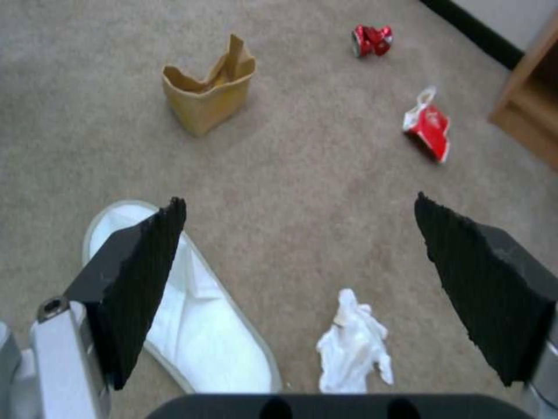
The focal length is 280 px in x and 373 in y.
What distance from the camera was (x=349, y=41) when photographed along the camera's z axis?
79.4 centimetres

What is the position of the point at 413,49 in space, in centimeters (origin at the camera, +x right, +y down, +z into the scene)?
(41.9, -38.1, 87.6)

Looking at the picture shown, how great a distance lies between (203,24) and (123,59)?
0.665 ft

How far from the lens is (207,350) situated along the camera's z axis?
31.4cm

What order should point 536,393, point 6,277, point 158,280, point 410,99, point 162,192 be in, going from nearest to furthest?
1. point 536,393
2. point 158,280
3. point 6,277
4. point 162,192
5. point 410,99

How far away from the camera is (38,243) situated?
34.5 centimetres

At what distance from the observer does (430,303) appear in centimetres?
44.0

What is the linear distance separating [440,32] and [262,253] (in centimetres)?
99.1

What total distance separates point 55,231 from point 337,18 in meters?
0.811

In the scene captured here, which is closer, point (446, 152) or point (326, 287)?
point (326, 287)

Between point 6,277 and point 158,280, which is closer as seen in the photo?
point 158,280

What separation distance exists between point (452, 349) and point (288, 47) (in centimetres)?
58.7

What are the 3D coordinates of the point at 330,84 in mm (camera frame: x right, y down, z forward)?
(121, -227, 669)

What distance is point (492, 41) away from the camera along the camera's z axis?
99.3 centimetres

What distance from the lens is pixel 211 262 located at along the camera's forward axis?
0.387 m

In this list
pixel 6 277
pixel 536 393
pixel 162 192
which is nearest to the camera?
pixel 536 393

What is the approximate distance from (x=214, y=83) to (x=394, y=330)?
0.424m

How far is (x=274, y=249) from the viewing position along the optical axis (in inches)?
16.54

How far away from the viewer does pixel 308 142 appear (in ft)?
1.806

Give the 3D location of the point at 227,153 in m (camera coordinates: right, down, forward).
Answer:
(-0.089, -0.075, 0.488)

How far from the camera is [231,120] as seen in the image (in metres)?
0.529

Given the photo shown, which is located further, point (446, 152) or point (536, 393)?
point (446, 152)

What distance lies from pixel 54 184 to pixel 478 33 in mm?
1289
